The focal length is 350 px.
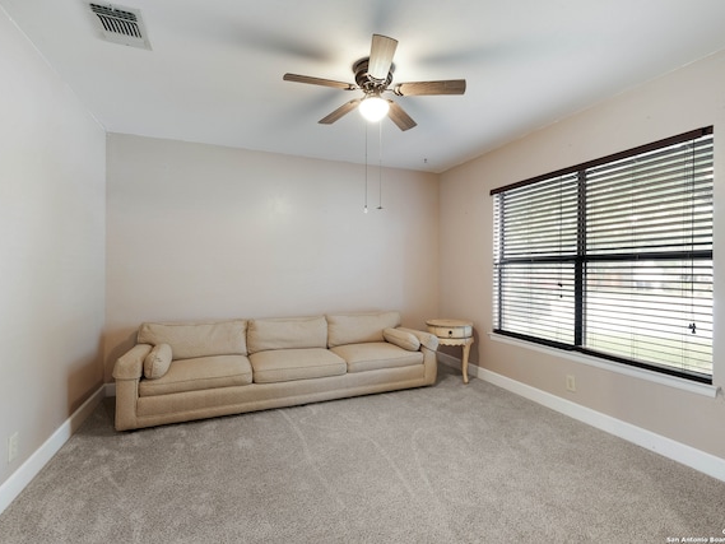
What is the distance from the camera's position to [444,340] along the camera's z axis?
12.7 ft

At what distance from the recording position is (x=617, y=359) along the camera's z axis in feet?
8.79

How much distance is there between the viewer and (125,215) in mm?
3556

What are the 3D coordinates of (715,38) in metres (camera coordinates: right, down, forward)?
(2.04, -1.35, 2.00)

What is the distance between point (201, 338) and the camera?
3464mm

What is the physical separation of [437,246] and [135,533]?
13.6 ft

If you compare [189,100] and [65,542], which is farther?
[189,100]

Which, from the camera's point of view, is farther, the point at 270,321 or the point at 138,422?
the point at 270,321

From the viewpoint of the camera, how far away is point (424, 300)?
4838 mm

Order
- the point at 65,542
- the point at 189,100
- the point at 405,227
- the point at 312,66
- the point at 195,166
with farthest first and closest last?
the point at 405,227, the point at 195,166, the point at 189,100, the point at 312,66, the point at 65,542

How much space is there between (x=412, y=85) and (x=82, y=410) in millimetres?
3496

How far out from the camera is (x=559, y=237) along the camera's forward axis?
3.20 m

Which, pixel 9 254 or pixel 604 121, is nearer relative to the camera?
pixel 9 254

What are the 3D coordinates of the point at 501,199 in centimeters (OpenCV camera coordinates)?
(153, -80, 387)

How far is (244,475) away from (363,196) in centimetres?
328

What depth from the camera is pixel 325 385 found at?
3.33 metres

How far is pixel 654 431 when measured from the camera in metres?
2.43

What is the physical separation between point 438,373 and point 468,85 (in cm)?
308

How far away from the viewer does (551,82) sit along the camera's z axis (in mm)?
2484

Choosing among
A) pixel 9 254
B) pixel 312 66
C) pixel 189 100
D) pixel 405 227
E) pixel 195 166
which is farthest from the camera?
pixel 405 227

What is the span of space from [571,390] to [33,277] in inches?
158

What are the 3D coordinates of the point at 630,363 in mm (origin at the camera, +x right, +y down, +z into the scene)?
(1994, 684, 2596)

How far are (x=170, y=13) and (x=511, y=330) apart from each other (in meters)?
3.79
